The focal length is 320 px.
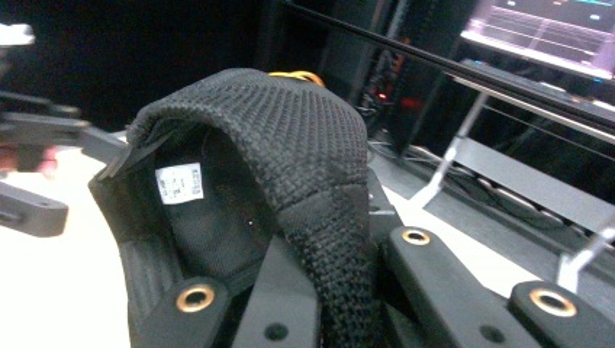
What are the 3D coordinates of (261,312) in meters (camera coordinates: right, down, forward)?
(-0.008, 0.024, 0.055)

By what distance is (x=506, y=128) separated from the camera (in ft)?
5.841

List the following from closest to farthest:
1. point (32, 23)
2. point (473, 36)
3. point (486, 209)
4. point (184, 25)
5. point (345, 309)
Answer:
point (345, 309), point (32, 23), point (184, 25), point (473, 36), point (486, 209)

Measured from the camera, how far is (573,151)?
1690 mm

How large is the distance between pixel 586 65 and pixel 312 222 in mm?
1866

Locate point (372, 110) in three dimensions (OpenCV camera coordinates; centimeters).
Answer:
(43.1, -41.6, 208.9)

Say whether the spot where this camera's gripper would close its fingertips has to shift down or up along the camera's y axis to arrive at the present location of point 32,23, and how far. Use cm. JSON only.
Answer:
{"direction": "up", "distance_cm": 44.5}

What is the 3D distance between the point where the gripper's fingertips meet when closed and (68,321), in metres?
0.358

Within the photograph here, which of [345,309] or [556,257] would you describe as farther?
[556,257]

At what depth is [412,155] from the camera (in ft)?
7.188

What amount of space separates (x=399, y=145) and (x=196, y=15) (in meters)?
1.394

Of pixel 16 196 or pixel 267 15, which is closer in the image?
pixel 16 196

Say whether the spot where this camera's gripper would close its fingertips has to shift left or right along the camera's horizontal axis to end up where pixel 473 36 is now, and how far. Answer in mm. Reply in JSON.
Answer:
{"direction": "right", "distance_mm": 792}

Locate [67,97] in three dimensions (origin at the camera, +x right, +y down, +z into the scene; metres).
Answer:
(-0.835, -0.265, 1.091)

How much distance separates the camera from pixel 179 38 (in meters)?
1.270

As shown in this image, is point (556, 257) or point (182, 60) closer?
point (182, 60)

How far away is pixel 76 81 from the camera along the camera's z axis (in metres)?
1.084

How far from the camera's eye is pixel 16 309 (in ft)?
1.047

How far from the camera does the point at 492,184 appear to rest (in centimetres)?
207.3

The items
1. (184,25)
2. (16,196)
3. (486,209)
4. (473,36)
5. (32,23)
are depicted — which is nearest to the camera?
(16,196)

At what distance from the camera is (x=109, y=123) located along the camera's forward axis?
125.6 cm

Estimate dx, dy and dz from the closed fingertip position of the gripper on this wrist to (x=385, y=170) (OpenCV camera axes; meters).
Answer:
(0.493, -0.028, 1.914)

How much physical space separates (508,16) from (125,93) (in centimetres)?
169.3

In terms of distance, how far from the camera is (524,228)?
1840 millimetres

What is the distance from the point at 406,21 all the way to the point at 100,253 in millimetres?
2151

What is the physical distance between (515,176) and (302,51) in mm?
1267

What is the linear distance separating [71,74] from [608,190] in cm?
251.5
